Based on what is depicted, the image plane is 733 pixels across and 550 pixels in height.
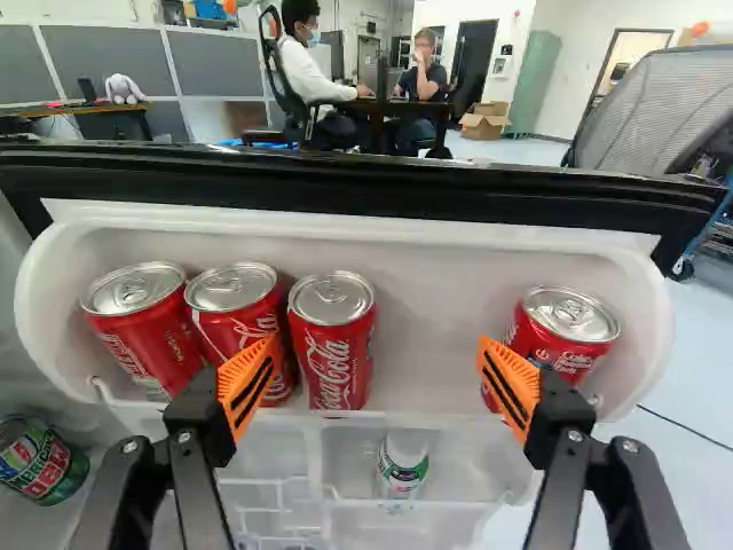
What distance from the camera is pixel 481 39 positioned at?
5.499 meters

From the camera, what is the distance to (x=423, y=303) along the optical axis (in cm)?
21.0

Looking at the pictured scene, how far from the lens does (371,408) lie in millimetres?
224

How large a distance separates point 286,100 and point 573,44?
6.554 m

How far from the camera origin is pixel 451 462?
30.2cm

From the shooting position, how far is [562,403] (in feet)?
0.382

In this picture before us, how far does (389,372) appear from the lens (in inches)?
9.57

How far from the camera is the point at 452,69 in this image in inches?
232.80

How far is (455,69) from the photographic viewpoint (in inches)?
233.07

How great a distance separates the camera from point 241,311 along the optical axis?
0.536 feet

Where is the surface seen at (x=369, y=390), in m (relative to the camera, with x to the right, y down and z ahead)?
(-0.007, 0.086, 0.225)

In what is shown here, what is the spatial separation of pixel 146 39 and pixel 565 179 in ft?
11.878

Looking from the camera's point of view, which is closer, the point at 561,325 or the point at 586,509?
the point at 561,325

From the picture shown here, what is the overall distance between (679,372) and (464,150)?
4.310 metres

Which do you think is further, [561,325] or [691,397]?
[691,397]

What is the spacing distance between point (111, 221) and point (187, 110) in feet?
11.381

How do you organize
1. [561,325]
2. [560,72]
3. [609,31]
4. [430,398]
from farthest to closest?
[560,72] → [609,31] → [430,398] → [561,325]

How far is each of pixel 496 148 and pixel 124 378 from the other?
19.428 ft

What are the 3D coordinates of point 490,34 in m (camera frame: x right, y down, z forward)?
(2.247, -5.014, 5.376)

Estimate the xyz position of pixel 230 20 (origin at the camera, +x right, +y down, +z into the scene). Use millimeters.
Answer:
(-1532, -2755, 2760)

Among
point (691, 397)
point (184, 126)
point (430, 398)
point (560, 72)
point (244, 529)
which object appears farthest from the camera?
point (560, 72)

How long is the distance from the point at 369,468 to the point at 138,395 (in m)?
0.230

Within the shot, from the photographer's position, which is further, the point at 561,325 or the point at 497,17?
the point at 497,17
